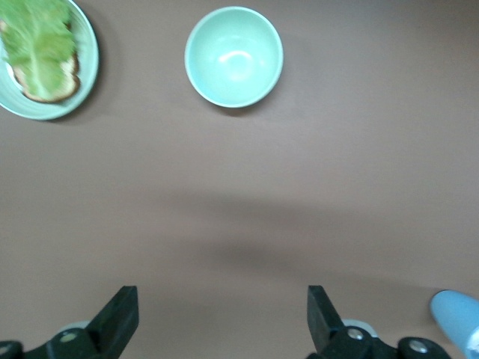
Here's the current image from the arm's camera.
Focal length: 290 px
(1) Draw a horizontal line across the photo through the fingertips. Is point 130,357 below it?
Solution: Yes.
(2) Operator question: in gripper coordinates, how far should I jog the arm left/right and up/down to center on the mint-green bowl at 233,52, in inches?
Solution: The gripper should go 0.1 in to the left and 9.2 in up.
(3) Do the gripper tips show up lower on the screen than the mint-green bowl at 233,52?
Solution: Yes.
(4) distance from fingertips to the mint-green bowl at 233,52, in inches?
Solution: Distance is 14.7 in.
